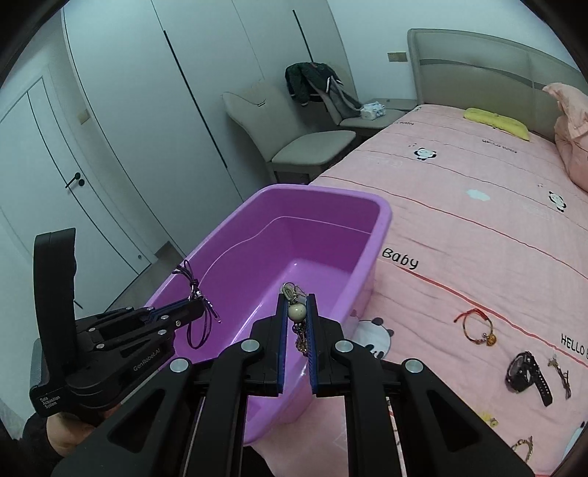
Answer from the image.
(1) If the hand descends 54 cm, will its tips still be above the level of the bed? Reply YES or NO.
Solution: NO
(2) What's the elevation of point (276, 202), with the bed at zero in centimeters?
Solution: 14.9 cm
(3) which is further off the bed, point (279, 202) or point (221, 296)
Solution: Point (279, 202)
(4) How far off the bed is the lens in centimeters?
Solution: 37.1 cm
